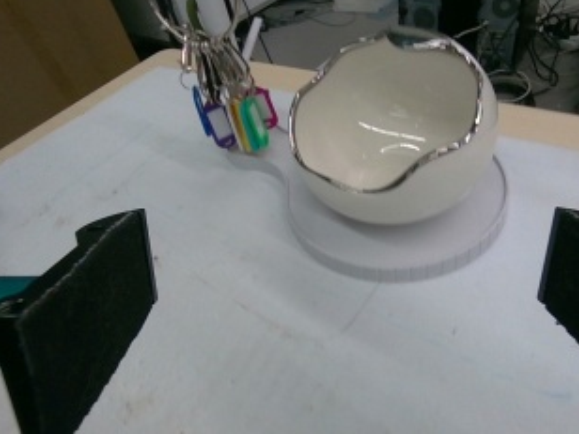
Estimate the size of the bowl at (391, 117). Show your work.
Actual size ≈ 12.2 cm
Edge pixels: (299, 170), (491, 87)
Size in pixels = √((491 - 299)² + (170 - 87)²) = 209 px
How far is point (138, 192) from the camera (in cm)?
39.4
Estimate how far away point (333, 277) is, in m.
0.283
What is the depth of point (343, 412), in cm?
22.0
